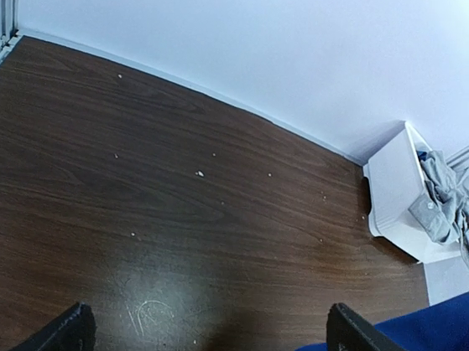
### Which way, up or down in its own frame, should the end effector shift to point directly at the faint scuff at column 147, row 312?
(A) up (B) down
(B) down

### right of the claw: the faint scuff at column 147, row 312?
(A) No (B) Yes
(A) No

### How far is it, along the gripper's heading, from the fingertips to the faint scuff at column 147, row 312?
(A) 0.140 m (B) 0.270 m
(A) 0.140 m

